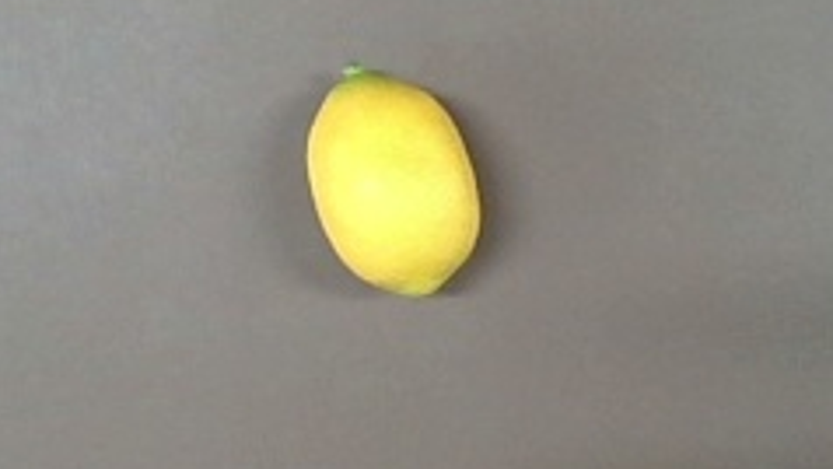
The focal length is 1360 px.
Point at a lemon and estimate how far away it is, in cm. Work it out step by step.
Position in the image: (390, 169)
Edge pixels: (393, 78), (393, 292)
Size in pixels = 292 - 78 = 214 px
True size ≈ 8.1 cm
Distance = focal length × true size / size in pixels = 1360 × 8.1 / 214 = 51.5 cm
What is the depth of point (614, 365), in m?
0.569
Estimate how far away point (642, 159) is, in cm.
56.0
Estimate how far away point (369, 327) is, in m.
0.571
